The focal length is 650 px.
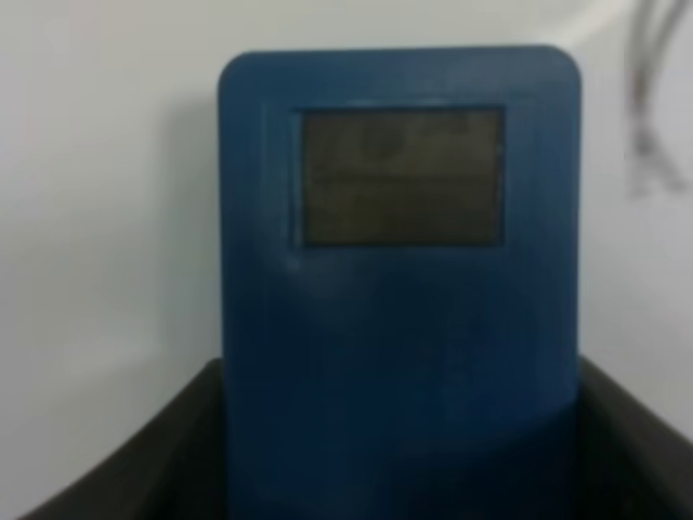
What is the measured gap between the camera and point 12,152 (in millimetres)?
147

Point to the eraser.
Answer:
(401, 303)

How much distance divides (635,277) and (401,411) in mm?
70

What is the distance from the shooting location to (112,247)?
0.478 ft

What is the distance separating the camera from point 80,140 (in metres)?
0.146

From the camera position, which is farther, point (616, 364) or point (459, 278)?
point (616, 364)

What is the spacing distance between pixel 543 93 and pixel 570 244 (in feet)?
0.071

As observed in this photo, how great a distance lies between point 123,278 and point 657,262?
0.115 meters

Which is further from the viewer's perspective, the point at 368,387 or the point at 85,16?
the point at 85,16

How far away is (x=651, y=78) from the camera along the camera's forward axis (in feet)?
0.459

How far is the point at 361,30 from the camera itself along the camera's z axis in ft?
0.468

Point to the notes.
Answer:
(650, 129)

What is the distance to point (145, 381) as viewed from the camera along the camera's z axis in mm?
145

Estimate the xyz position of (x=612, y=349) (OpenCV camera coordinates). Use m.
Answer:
(0.055, 0.018, 0.141)

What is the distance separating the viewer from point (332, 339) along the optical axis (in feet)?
0.318

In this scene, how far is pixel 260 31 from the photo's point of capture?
0.144 metres

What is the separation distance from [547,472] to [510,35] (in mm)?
91

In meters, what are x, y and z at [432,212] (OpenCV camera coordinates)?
(0.012, -0.007, 0.095)
